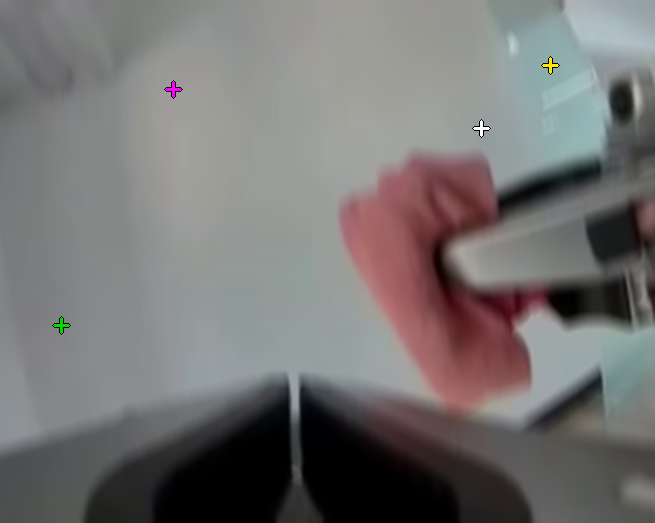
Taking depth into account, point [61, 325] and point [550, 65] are 107.7 inches apart.
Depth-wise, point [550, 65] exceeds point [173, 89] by 22.7 inches.
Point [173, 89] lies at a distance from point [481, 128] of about 54.2 inches.
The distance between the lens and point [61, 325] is 42.7 inches.
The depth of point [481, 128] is 61.7 inches.
